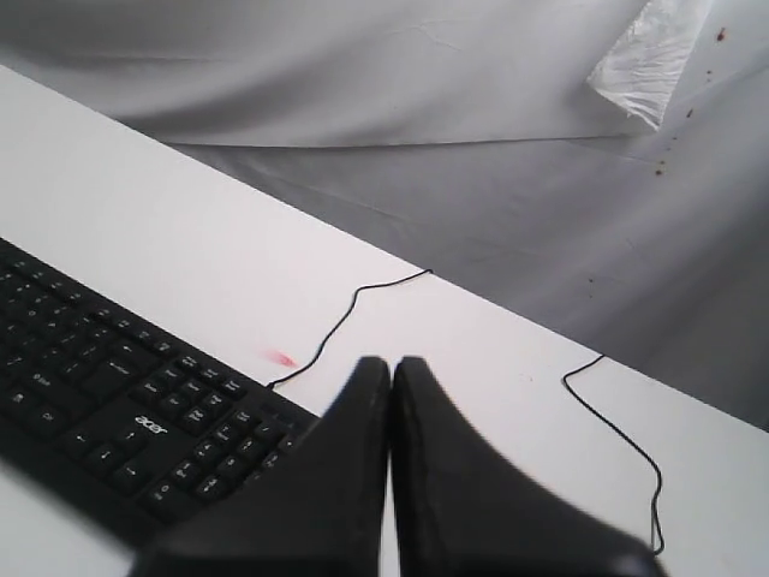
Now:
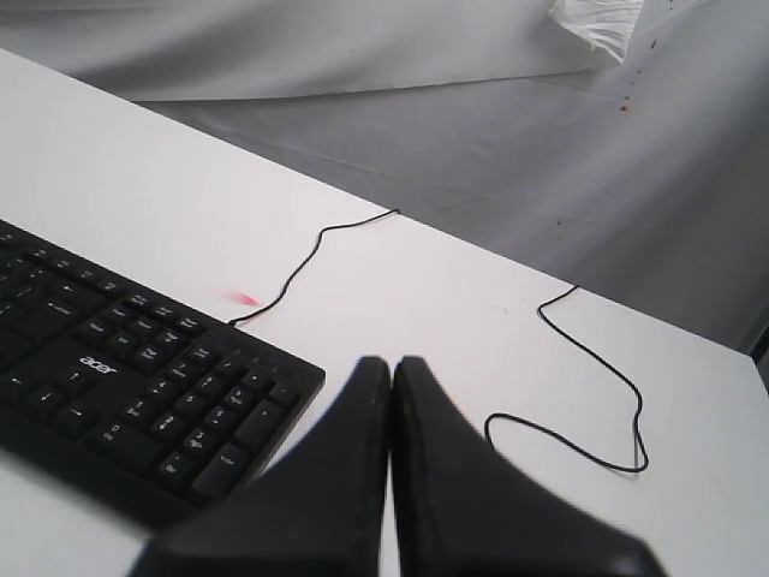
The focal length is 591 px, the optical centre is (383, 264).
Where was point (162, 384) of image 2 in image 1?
[207, 446]
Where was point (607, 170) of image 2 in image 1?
[641, 231]
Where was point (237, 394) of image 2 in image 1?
[273, 460]
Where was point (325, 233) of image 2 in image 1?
[360, 293]
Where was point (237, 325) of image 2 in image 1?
[275, 387]
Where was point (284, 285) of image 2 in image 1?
[319, 346]
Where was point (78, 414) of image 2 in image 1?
[132, 473]
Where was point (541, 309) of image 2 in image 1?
[566, 379]
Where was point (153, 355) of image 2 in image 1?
[199, 417]
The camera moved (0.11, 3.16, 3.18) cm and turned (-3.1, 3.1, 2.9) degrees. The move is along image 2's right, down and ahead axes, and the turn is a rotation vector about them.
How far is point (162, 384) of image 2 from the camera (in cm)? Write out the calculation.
In image 1: (207, 446)
Lens distortion: small
Without the rotation = (207, 446) rotated by (3.1, -3.1, -2.9) degrees = (183, 424)
Disparity in y = 424 - 384 = 40 px
Pixels from centre = 424 - 264 = 160 px
Depth = (focal length * move down - pixels from centre * move ahead) / disparity = (591 * 3.16 - 160 * 3.18) / 40 = (1867.56 - 508.8) / 40 = 1358.76 / 40 = 34.0 cm
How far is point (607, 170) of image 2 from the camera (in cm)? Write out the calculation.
In image 1: (641, 231)
Lens distortion: small
Without the rotation = (641, 231) rotated by (3.1, -3.1, -2.9) degrees = (602, 188)
Disparity in y = 188 - 170 = 18 px
Pixels from centre = 188 - 264 = -76 px
Depth = (focal length * move down - pixels from centre * move ahead) / disparity = (591 * 3.16 - (-76) * 3.18) / 18 = (1867.56 - (-241.68)) / 18 = 2109.24 / 18 = 117.2 cm
